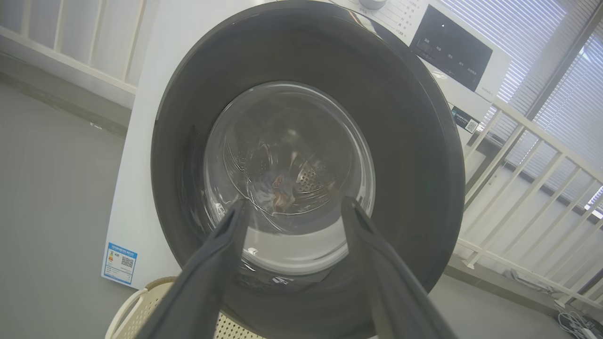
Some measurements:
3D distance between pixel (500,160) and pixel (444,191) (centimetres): 147.5
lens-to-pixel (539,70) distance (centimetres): 111.9
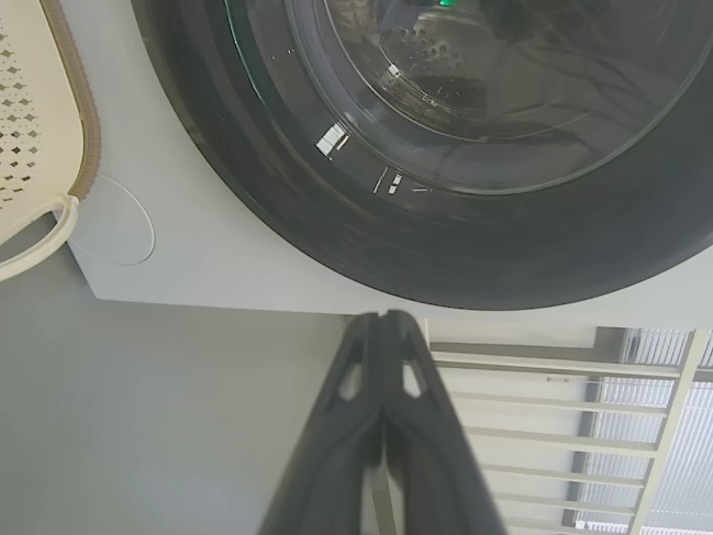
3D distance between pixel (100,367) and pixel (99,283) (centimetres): 11.7
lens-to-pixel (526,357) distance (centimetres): 163.9
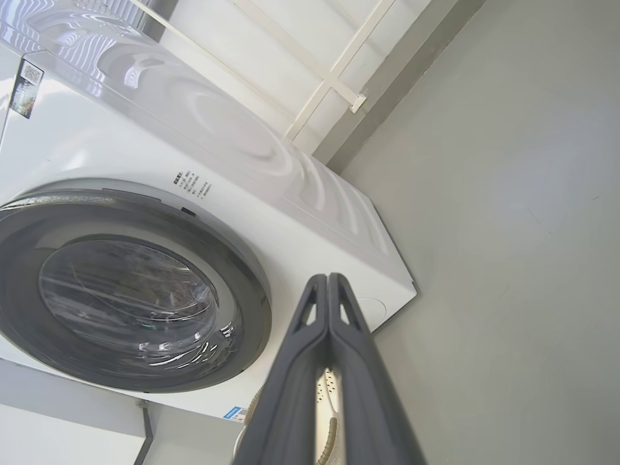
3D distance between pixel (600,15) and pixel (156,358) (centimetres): 108.2
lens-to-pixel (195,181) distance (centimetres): 43.2
